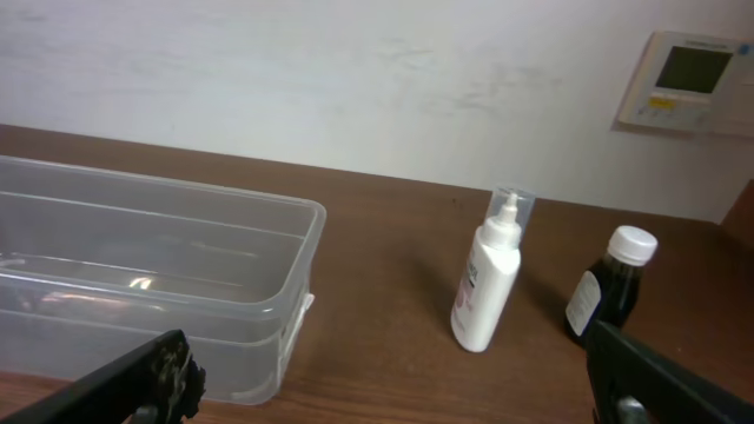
I'd like to know the width of the white bottle. Measure in millimetres.
Best guess: 37 millimetres.
Camera distance of the white bottle? Measure in millimetres.
Estimated at 281 millimetres.
